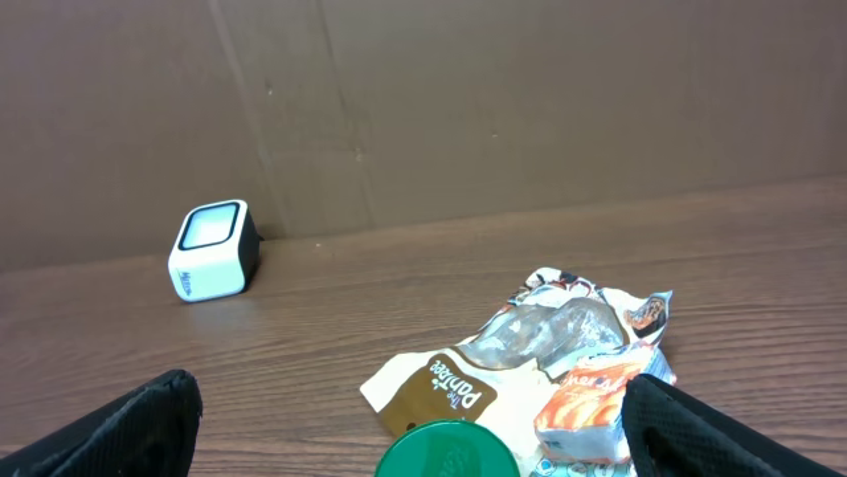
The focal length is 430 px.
Q1. Tell me how far the end effector's fingertips are from the packet seen at 483,382. Reply in plain English.
A1. From the fingertips, the distance to the packet seen at 483,382 comes to 21 cm.

